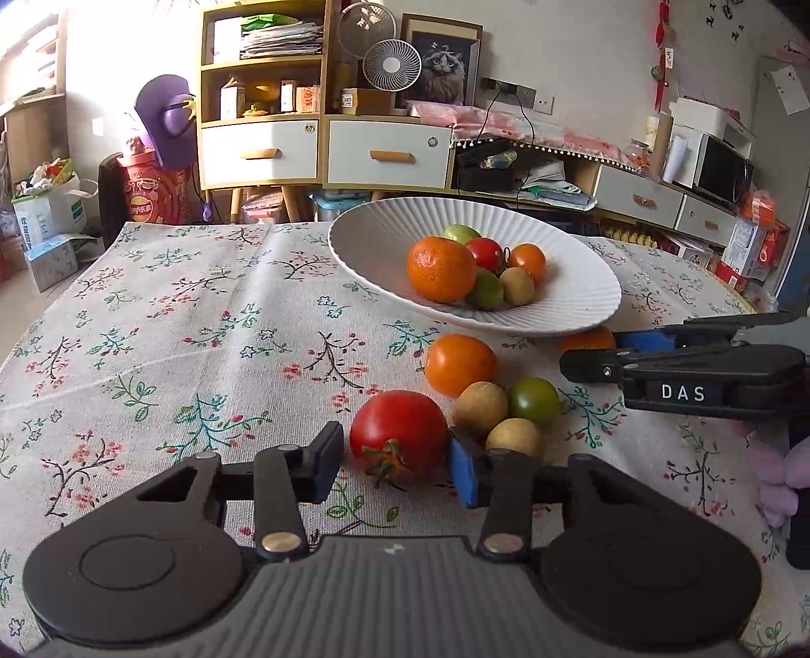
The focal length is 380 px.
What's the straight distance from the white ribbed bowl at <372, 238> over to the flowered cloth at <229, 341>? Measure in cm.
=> 12.8 centimeters.
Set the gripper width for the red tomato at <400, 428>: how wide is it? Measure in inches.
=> 1.5 inches.
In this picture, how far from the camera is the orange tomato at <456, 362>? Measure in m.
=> 0.181 meters.
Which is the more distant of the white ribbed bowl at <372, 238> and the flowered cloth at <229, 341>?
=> The white ribbed bowl.
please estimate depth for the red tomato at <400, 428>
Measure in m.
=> 0.132 meters.
